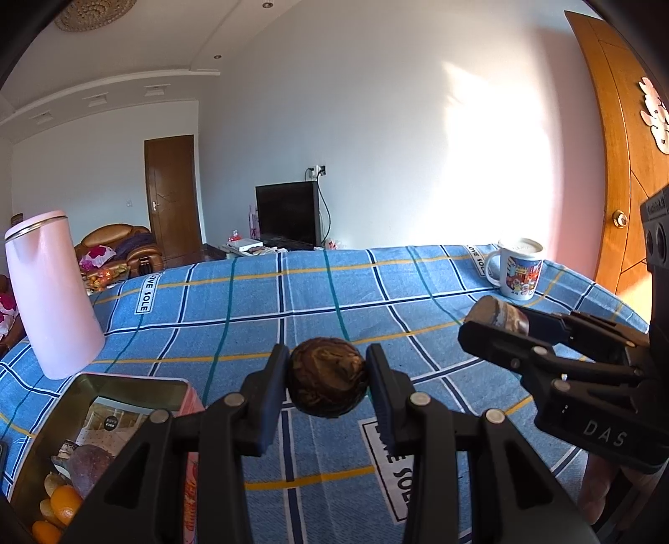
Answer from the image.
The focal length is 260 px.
1. The round dark brown fruit @ column 326, row 377 and the printed mug @ column 521, row 270: distance? Round it.
~41cm
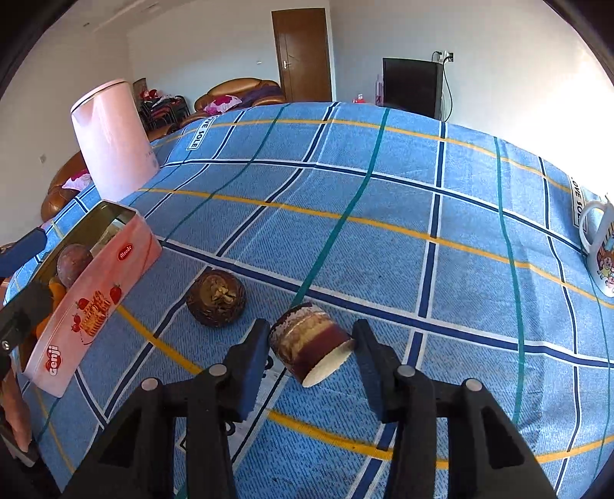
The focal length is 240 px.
2. The brown layered cylinder @ column 311, row 341 and the brown husky round fruit @ column 216, row 297: distance? Round it.
~6cm
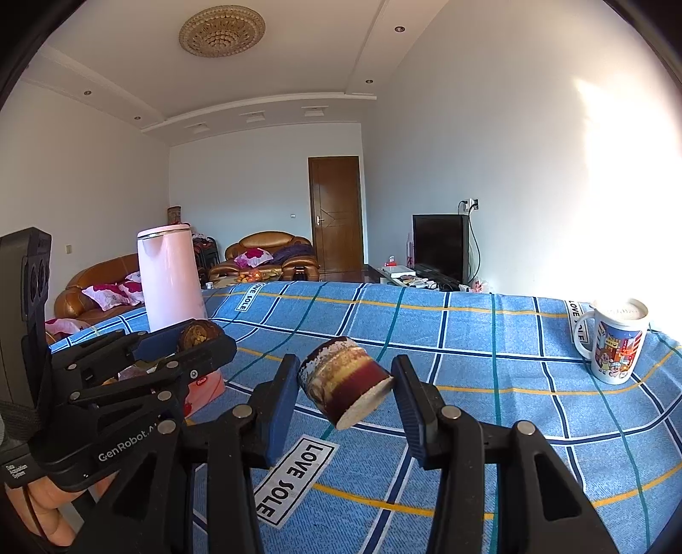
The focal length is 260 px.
3. The fruit @ column 197, row 335 and point column 276, row 431: distance? Round it.
~11cm
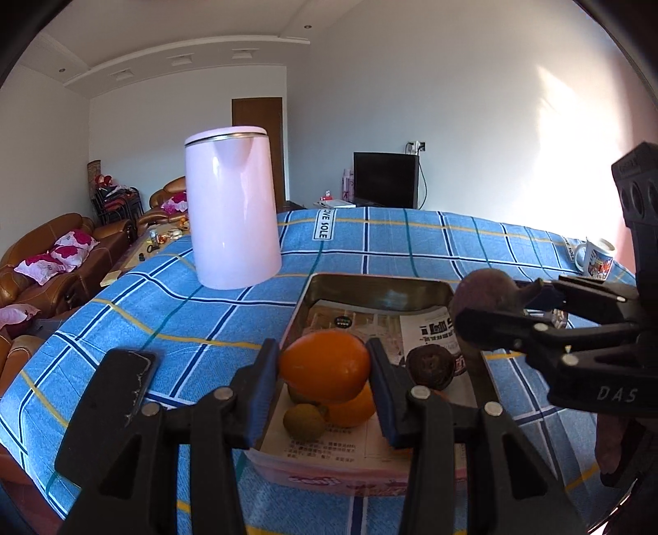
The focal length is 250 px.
4. The pink tin box @ column 383, row 288 and point column 286, row 98: distance? Round it.
~463cm
